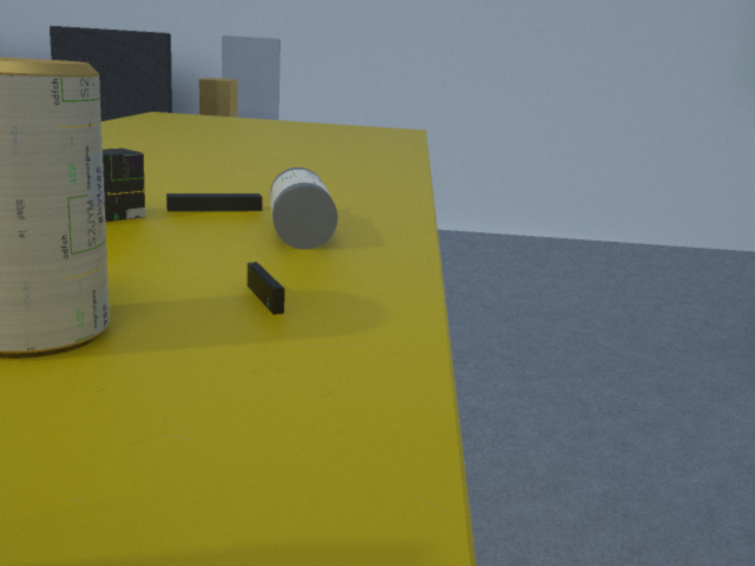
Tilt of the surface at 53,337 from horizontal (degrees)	90
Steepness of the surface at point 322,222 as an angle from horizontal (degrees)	90
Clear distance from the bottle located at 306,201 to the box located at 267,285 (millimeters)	89
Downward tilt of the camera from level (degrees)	17
